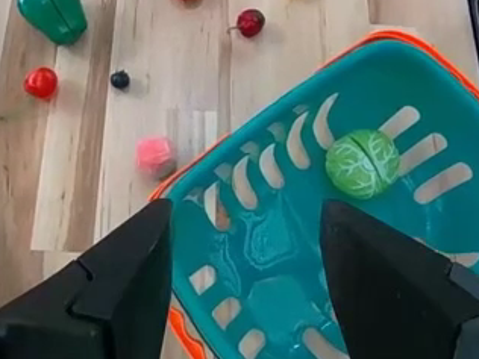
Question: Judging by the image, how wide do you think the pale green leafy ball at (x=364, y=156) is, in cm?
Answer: My estimate is 5 centimetres.

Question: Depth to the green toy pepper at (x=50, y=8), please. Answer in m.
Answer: Close to 0.37 metres.

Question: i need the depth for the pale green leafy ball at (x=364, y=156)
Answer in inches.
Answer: The pale green leafy ball at (x=364, y=156) sits about 14 inches away.

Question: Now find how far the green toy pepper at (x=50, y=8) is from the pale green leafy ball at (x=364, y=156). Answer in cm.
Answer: Around 26 centimetres, point to point.

